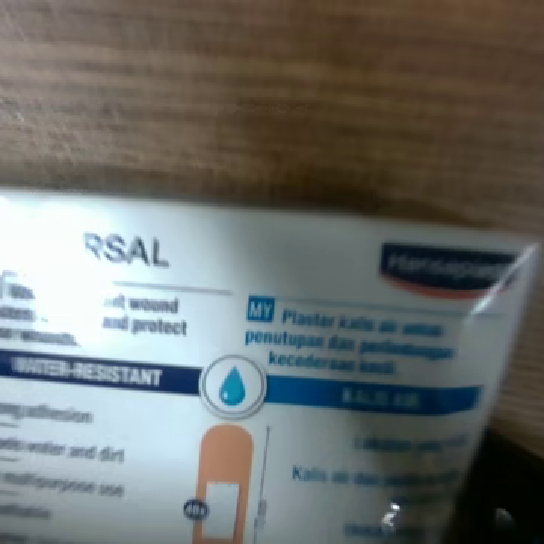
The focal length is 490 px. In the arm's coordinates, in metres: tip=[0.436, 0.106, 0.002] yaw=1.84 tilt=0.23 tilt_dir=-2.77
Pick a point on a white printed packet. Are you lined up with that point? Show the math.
White printed packet: at (185, 372)
Going straight down, the gripper lands at: (216, 418)
Gap right in the image ≈ -0.002 m
Gap up in the image ≈ 0.030 m
Image right, in the arm's axes = (cos(yaw), sin(yaw)) = (cos(1.84), sin(1.84)) = (-0.266, 0.964)
Image up, in the arm's axes = (-sin(yaw), cos(yaw)) = (-0.964, -0.266)
Move = gap right × image right + gap up × image up = -0.002 × (-0.266, 0.964) + 0.030 × (-0.964, -0.266) = (-0.028, -0.010) m
Target = tip + move = (0.436, 0.106) + (-0.028, -0.010) = (0.408, 0.096) m
Distance to move = √((-0.028)² + (-0.010)²) = 0.030 m
Lined up (within 0.02 m)? 0.030 ≥ 0.02, so no
